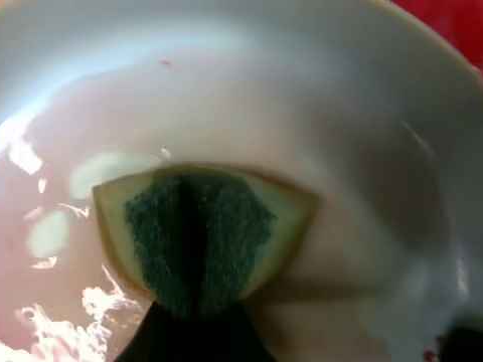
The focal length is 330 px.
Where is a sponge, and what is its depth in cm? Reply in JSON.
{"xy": [203, 224], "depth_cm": 9.0}
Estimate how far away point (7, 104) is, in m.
0.086
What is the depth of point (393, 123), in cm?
9.1
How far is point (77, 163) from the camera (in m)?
0.090
